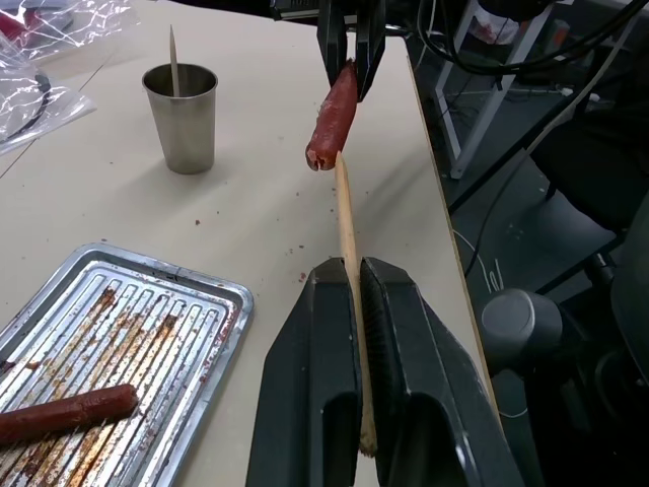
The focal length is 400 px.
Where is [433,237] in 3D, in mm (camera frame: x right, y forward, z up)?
(100, 350, 8)

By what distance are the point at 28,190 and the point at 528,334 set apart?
1.651ft

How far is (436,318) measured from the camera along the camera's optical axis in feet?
0.235

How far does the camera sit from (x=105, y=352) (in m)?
0.243

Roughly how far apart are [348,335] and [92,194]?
1.128 feet

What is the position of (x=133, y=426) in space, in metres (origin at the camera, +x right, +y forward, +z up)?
(-0.103, 0.217, -0.099)

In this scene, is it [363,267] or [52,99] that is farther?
[52,99]

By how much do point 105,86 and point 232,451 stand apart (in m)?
0.428

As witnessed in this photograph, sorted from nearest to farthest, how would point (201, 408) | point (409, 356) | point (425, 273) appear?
point (409, 356)
point (201, 408)
point (425, 273)

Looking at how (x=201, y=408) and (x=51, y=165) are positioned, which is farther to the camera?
(x=51, y=165)

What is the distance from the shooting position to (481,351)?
0.290 meters

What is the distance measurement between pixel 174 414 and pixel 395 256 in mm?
200

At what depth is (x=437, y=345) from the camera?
0.217 ft

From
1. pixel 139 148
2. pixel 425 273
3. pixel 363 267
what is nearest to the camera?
pixel 363 267

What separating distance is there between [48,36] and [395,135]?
16.31 inches

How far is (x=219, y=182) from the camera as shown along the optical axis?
1.218 feet

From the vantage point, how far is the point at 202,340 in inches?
10.06

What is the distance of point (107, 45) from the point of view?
0.519 meters

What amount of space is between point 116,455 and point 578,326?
449 millimetres

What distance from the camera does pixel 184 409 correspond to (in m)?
0.224

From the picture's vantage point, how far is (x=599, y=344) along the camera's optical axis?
0.379 metres

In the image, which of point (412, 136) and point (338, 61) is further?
point (412, 136)

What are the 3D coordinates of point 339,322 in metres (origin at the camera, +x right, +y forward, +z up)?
(0.003, 0.069, -0.013)
